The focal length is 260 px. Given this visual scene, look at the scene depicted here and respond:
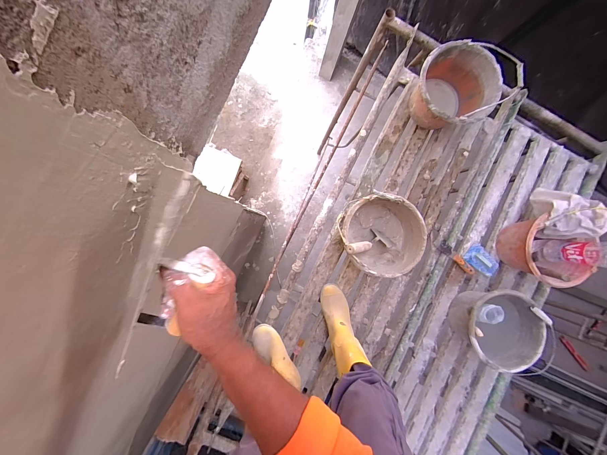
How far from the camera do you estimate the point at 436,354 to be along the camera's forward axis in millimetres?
1049

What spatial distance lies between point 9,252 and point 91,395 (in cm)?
36.7

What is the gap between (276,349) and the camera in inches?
36.76

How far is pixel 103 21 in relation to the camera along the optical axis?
157 millimetres

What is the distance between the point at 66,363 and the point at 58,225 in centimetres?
20.2

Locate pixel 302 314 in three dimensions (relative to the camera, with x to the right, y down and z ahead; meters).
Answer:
(-0.002, 0.340, 1.005)

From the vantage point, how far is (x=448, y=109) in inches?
42.53

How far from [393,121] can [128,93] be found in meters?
1.04

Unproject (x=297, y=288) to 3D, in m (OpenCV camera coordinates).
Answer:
(-0.024, 0.248, 1.045)

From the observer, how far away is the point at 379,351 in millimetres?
1039

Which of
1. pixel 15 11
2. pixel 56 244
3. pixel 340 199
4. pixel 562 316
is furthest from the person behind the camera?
pixel 562 316

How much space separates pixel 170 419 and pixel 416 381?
1.60 meters

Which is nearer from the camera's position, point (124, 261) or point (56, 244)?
point (56, 244)

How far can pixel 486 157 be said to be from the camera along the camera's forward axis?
110.8cm

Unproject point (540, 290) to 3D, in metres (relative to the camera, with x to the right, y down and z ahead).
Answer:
(0.991, 0.262, 1.077)

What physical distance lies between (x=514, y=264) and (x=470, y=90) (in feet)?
2.29

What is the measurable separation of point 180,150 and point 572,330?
2828 mm

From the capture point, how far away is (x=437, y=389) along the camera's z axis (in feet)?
3.45

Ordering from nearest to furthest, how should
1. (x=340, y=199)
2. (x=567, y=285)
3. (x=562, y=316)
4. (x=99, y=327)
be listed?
1. (x=99, y=327)
2. (x=567, y=285)
3. (x=340, y=199)
4. (x=562, y=316)

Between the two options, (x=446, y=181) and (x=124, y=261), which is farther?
(x=446, y=181)

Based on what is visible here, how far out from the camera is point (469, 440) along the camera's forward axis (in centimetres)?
105.5

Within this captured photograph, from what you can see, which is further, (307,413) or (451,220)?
(451,220)

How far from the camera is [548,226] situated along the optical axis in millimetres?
934
